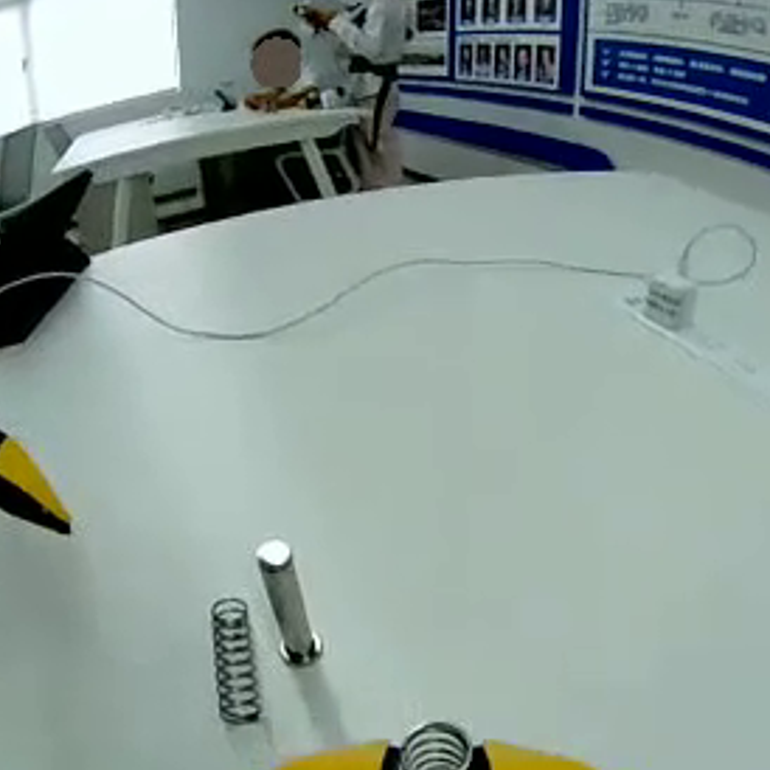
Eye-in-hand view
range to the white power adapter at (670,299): 431 millimeters
